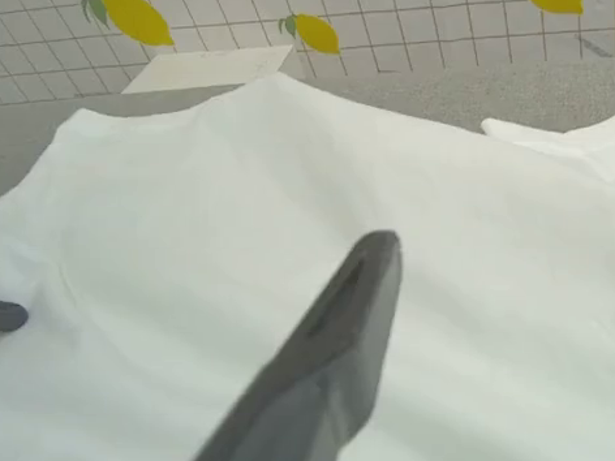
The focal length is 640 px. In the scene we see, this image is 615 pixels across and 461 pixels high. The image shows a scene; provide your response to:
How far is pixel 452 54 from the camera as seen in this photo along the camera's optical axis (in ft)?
2.867

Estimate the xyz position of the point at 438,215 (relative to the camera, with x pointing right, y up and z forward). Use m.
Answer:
(0.050, 0.005, 0.246)

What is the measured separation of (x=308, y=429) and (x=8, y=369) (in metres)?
0.222

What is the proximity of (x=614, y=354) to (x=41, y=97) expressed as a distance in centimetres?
113.7

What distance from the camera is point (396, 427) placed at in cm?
19.9

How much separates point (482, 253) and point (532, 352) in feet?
0.145

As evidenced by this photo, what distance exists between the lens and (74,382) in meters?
0.259

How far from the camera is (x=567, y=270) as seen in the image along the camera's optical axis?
0.702 feet

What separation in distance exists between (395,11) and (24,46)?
581 mm

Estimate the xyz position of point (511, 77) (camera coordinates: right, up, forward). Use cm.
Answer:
(11.2, 8.6, 34.4)

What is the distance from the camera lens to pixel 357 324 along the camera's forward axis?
0.296 ft

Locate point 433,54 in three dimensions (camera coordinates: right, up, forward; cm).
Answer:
(17.0, 24.6, 87.7)

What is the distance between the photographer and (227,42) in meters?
0.986

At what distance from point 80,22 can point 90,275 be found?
33.52 inches

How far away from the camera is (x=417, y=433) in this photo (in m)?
0.195

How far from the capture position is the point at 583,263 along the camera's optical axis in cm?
21.2

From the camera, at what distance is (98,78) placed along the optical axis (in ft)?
3.637
